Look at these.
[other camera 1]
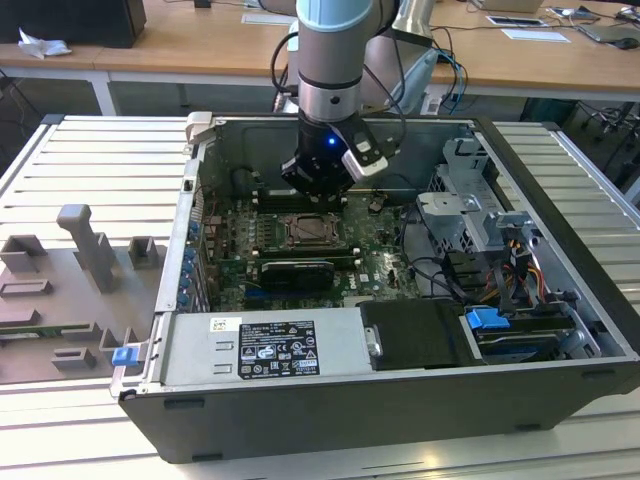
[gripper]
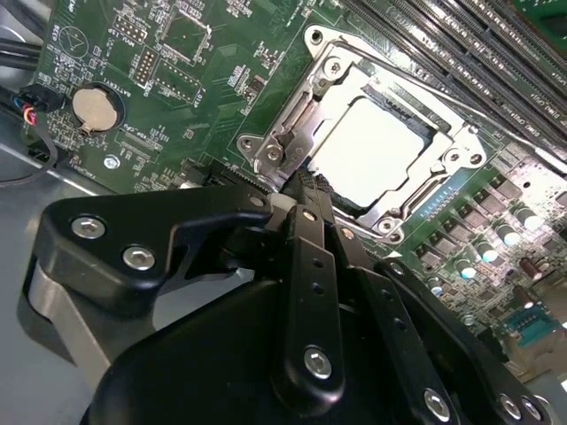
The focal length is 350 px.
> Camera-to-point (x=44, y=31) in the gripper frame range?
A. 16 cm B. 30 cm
A.
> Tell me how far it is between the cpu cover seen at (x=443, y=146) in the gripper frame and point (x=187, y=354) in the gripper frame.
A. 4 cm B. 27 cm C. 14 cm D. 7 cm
C.
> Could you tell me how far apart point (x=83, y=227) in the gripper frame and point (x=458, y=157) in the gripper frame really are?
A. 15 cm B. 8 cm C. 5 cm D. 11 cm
A.
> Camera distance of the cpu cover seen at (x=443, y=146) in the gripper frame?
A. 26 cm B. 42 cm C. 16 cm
C.
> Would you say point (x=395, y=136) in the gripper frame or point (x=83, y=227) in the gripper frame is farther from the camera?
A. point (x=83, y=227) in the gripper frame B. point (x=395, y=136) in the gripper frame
B.
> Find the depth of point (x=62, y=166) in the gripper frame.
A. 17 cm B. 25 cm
A.
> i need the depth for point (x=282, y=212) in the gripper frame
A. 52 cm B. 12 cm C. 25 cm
B.
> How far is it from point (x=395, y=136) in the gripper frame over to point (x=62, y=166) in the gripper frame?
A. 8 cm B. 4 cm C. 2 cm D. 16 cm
D.
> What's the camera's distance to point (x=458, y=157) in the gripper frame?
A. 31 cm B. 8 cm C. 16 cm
C.
